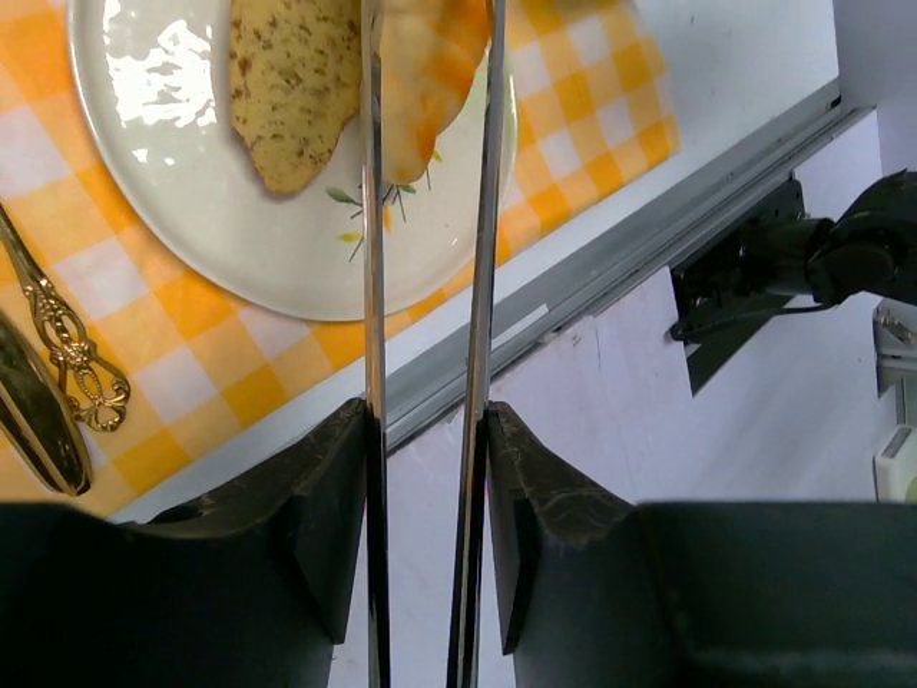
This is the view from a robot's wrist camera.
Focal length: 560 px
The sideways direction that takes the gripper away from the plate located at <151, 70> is right.
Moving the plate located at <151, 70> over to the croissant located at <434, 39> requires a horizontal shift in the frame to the right.
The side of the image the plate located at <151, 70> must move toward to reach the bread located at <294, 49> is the right.
